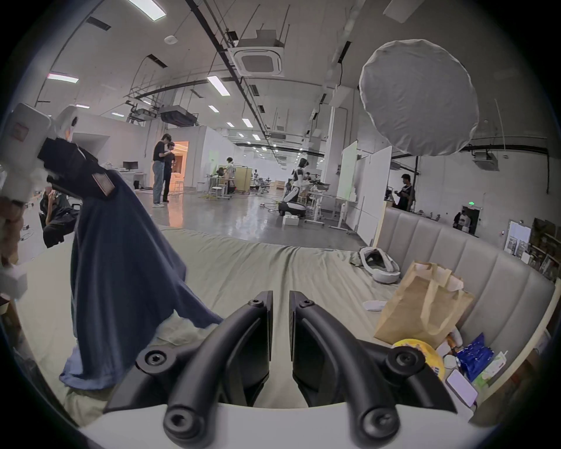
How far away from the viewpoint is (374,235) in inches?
97.48

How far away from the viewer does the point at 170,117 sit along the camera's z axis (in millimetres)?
4810

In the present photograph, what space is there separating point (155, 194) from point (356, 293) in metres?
4.309

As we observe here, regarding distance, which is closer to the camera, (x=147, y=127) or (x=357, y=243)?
(x=357, y=243)

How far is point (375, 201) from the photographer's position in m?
2.638

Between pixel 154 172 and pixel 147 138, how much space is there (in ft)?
14.087

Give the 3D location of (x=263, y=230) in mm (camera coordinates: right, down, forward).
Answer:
(-315, 96, 3038)

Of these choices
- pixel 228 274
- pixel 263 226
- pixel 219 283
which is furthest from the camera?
pixel 263 226

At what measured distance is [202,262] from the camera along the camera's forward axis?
678mm

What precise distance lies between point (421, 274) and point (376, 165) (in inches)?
119.63

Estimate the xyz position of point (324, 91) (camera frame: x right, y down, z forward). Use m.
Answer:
(1.564, -4.772, 4.600)

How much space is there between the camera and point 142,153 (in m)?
5.089

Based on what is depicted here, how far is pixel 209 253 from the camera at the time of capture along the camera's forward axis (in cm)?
78.0

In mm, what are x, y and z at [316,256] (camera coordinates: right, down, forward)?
(208, 181, 938)

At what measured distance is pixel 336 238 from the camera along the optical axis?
3.115 metres

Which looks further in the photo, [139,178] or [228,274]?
[139,178]

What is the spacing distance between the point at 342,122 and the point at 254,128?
393.0 cm

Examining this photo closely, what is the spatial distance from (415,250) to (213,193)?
615.1 cm

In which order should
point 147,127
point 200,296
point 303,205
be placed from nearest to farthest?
1. point 200,296
2. point 303,205
3. point 147,127

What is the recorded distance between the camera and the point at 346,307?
1.710 ft

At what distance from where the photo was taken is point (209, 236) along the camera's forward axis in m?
0.985

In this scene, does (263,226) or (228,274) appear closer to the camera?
(228,274)

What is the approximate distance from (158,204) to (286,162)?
5.290 m
